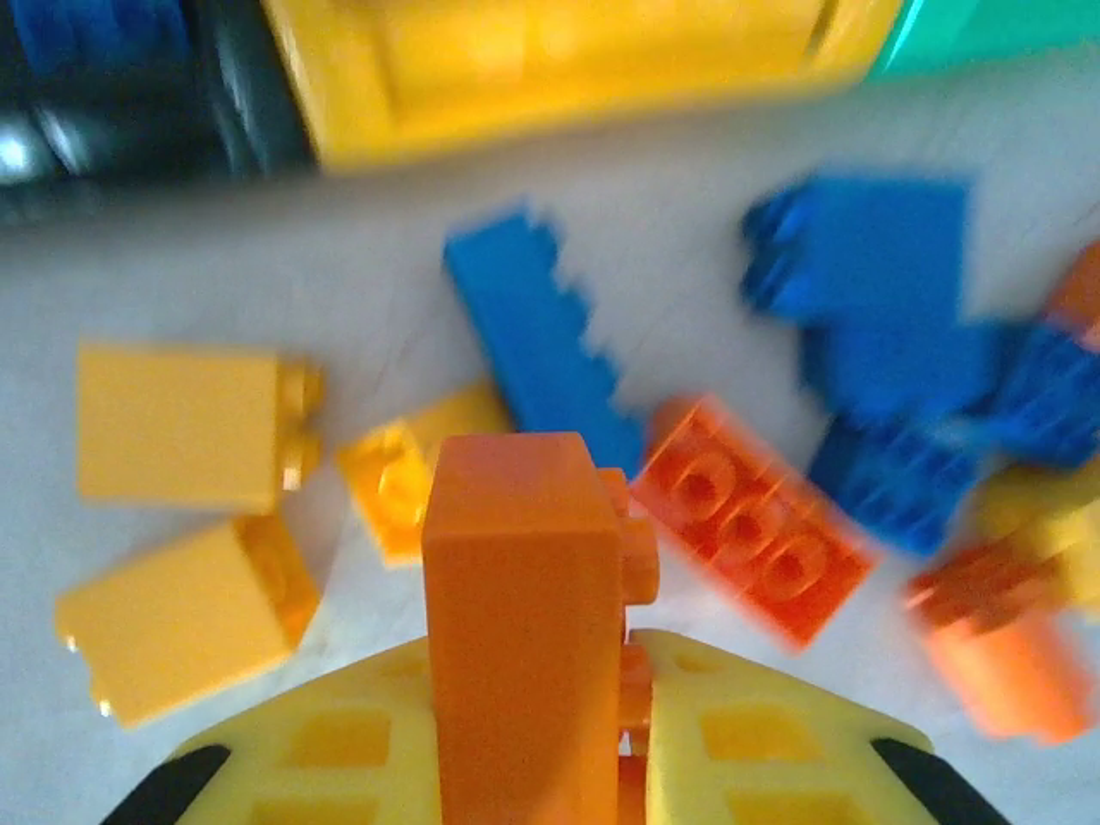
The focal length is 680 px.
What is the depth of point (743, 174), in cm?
17.7
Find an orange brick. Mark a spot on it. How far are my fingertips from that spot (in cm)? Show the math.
Where the fingertips would meet: at (545, 670), depth ≈ 9.3 cm
Orange brick: at (746, 516), depth ≈ 16.5 cm
Ahead = object depth - fingertip depth = 16.5 - 9.3 = 7.2 cm
Right of the fingertips ≈ 5.0 cm
Down from the fingertips ≈ -1.0 cm
Straight-line distance = √(ahead² + right² + down²) = √(7.2² + 5.0² + (-1.0)²) = 8.8 cm
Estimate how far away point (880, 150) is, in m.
0.181
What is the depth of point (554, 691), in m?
0.064
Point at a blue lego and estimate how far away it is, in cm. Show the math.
Location: (559, 387)
Opposite edges: (496, 376), (580, 339)
Size in pixels = √((580 - 496)² + (376 - 339)²) = 92 px
Real size ≈ 1.9 cm
Depth = focal length × real size / size in pixels = 680 × 1.9 / 92 = 14.0 cm
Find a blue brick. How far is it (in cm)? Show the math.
Location: (899, 476)
Opposite edges: (824, 442), (956, 508)
Size in pixels = √((956 - 824)² + (508 - 442)²) = 148 px
Real size ≈ 3.6 cm
Depth = focal length × real size / size in pixels = 680 × 3.6 / 148 = 16.5 cm
